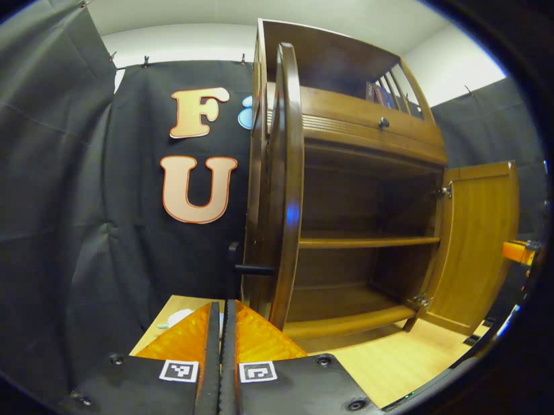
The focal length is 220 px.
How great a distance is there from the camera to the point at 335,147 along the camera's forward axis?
418mm

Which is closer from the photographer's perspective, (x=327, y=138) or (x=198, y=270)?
(x=327, y=138)

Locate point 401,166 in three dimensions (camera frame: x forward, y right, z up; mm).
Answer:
(499, 339, 117)

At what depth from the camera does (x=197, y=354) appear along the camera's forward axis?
0.065 m

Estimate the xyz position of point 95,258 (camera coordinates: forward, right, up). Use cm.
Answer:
(57.3, -66.7, -22.9)

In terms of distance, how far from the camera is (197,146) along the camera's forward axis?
82.9 centimetres

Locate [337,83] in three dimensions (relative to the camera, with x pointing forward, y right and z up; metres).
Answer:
(0.838, 0.327, 0.649)

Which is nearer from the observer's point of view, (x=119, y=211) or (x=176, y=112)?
(x=119, y=211)

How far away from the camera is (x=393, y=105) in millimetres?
687

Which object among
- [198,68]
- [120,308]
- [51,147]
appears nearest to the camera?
[51,147]

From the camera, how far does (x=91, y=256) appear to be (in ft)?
1.834

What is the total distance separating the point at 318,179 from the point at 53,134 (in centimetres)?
93.2

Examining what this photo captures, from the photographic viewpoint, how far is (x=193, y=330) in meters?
0.085

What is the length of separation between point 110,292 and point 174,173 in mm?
652

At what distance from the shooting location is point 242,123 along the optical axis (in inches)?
34.16

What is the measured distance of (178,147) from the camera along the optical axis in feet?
2.679

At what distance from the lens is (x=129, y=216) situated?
769mm

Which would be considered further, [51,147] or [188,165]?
[188,165]

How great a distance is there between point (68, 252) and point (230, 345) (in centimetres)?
77.4

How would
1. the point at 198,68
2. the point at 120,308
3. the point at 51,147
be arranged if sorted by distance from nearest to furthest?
the point at 51,147
the point at 120,308
the point at 198,68

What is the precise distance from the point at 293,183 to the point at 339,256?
73.7cm

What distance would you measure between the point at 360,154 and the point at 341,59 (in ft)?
2.083

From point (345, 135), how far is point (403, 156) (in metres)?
0.180
